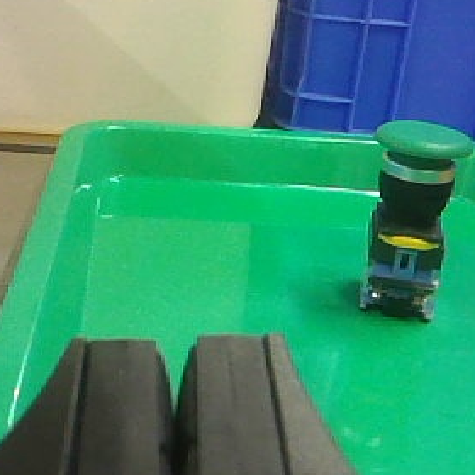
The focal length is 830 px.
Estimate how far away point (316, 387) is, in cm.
29.4
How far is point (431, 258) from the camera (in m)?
0.329
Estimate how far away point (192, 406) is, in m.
0.092
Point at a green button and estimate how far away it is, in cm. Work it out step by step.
Pixel: (414, 138)
Edges: (377, 139), (470, 139)
Span in pixels = 470 - 377 = 93 px
Physical span ≈ 3.6 cm
Distance = focal length * physical span / span in pixels = 830 * 3.6 / 93 = 32.1 cm
